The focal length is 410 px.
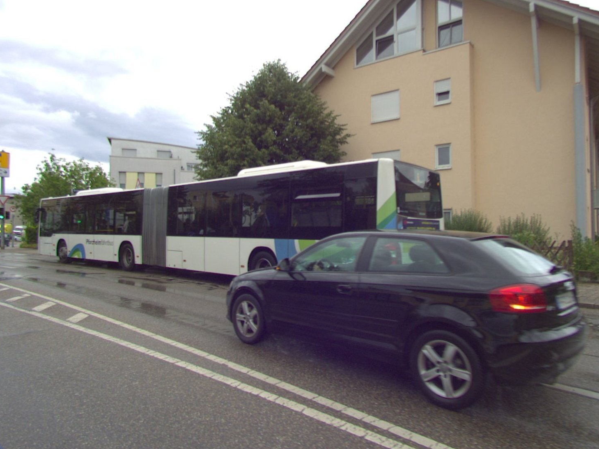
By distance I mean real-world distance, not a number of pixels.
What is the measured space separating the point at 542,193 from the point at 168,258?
14.1 metres

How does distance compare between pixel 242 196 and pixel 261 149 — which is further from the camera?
pixel 261 149

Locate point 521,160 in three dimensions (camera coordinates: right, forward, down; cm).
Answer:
(888, 1656, -249)

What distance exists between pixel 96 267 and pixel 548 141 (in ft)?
59.4

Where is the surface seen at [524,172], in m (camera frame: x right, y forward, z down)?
(8.98, 16.50, -2.03)

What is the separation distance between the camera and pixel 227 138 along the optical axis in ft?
57.8

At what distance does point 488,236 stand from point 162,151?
5200 centimetres

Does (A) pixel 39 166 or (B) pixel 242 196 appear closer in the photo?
(B) pixel 242 196

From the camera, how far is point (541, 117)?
1615cm

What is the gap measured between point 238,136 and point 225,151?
112cm

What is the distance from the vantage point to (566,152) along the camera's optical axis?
51.4ft

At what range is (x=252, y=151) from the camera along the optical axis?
16.4m

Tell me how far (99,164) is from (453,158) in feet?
92.6

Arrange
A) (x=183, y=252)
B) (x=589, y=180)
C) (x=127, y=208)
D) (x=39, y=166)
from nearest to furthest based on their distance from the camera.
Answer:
1. (x=183, y=252)
2. (x=589, y=180)
3. (x=127, y=208)
4. (x=39, y=166)

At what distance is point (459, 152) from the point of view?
1736 cm

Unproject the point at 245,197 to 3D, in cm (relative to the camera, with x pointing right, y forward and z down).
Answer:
(-150, 1135, -73)

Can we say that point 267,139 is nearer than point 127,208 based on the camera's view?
Yes

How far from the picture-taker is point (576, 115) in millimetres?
14942

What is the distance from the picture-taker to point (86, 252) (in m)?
15.6

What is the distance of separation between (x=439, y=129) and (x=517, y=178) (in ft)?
12.2

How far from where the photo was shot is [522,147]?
16.5 metres

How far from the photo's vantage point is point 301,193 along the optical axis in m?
11.0

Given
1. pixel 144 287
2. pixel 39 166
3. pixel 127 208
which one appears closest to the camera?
pixel 144 287
